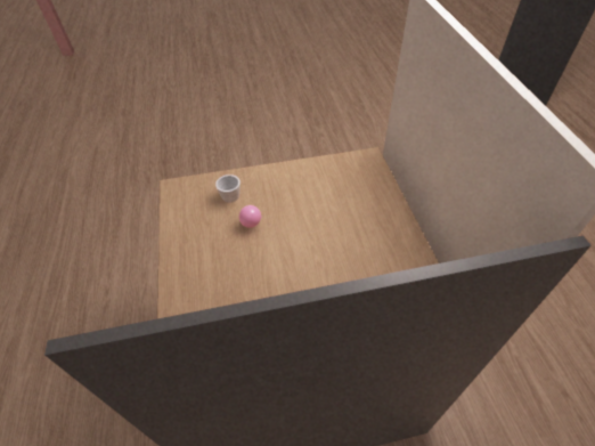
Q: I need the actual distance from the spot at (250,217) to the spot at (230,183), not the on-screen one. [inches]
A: 7.2
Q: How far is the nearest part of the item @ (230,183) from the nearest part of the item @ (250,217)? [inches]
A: 2.7
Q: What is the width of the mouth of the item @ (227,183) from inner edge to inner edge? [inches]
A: 2.5
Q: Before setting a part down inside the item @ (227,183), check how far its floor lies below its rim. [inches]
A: 2.2
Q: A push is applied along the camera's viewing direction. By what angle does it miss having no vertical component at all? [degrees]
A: 50
